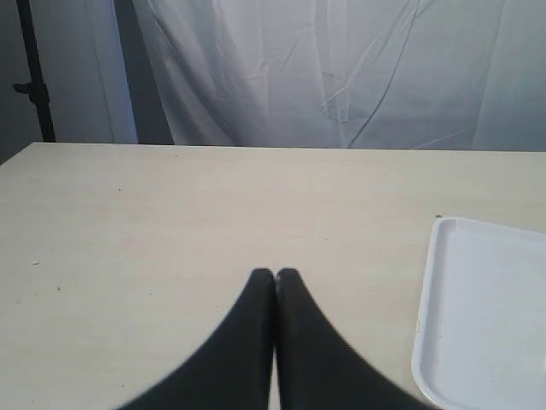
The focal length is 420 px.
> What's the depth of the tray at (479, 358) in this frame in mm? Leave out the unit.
331
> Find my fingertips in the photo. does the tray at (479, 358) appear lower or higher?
lower
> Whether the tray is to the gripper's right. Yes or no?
yes
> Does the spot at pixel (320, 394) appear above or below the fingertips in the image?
below
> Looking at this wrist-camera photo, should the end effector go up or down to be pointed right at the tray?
down
